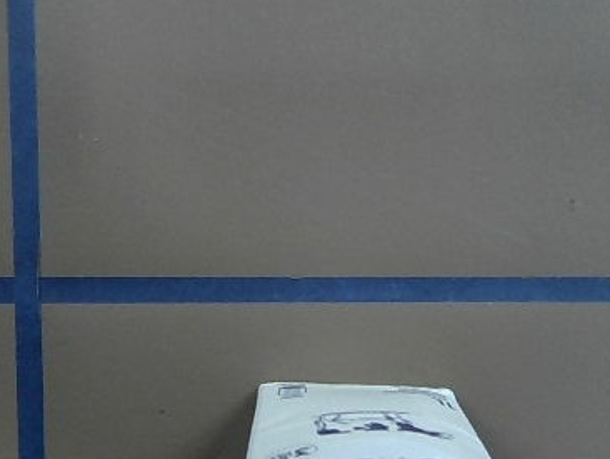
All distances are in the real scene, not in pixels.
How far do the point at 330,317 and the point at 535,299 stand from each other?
7.8 centimetres

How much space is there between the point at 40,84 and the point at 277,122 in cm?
8.6

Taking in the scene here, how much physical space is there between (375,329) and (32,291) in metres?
0.128

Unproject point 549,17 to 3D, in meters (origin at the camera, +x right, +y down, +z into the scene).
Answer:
(0.090, -0.078, 0.283)

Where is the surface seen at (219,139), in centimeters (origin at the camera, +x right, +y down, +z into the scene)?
(-3.1, -3.3, 28.6)

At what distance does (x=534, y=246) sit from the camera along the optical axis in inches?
11.35

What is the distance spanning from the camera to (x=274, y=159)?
0.940 feet

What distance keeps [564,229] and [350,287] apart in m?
0.083

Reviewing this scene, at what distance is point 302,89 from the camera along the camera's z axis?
28.5cm

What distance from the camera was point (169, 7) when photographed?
283 mm

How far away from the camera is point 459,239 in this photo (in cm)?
28.8

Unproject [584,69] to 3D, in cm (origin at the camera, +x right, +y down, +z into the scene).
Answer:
(10.4, -5.9, 28.4)

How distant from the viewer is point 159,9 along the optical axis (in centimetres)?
28.3

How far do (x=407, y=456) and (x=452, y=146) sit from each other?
13.2 centimetres

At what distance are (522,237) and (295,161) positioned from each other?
90mm

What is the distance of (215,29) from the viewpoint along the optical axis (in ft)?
0.930

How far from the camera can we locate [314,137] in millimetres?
286

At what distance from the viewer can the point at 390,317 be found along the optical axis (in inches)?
11.41
